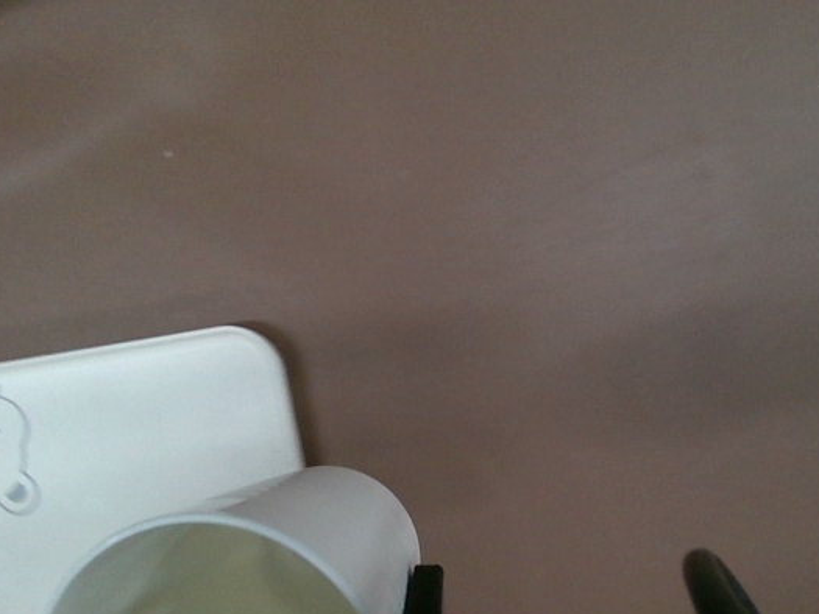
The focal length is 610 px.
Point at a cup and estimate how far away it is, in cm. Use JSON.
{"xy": [275, 588], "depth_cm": 20.5}
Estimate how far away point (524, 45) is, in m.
0.340
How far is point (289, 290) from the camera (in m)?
0.371
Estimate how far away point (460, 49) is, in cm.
34.3
